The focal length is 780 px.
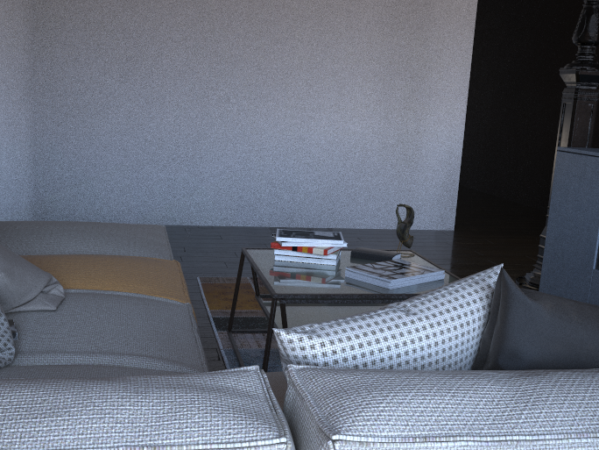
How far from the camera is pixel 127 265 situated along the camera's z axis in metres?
2.85

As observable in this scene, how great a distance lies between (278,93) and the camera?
6.06 meters

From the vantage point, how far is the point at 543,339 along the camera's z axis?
131cm

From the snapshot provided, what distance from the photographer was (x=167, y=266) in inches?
119

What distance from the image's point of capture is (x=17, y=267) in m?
2.11

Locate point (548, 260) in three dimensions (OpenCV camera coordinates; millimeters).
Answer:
(1379, 196, 4333)

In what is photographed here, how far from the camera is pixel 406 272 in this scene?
112 inches

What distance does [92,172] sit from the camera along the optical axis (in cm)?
586

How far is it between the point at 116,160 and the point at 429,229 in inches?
102

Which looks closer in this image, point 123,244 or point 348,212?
point 123,244

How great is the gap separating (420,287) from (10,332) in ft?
4.76

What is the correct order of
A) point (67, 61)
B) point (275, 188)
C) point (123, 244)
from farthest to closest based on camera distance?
point (275, 188), point (67, 61), point (123, 244)

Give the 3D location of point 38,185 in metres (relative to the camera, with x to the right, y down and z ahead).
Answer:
(-1.96, -0.29, 5.80)

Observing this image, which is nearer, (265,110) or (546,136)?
(265,110)

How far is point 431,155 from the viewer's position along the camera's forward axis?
640 centimetres

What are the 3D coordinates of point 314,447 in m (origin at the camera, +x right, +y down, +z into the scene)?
(0.02, 0.29, 0.99)

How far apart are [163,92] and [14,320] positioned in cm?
402

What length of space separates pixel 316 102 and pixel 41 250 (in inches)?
132

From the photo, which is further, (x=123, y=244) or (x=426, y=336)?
(x=123, y=244)

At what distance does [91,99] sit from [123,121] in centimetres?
28

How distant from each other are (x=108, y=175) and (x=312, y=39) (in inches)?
73.5

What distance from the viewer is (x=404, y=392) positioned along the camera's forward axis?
105cm

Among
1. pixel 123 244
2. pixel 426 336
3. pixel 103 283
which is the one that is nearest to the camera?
pixel 426 336
